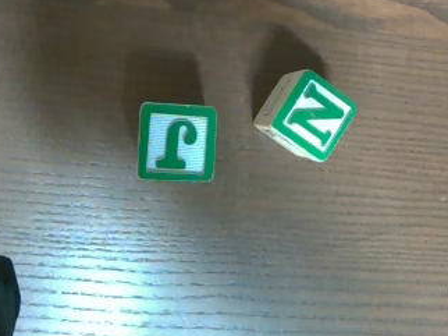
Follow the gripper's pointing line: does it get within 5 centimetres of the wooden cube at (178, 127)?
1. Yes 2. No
1
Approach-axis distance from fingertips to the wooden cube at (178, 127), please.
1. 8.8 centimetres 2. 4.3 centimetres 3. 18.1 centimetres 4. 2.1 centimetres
1
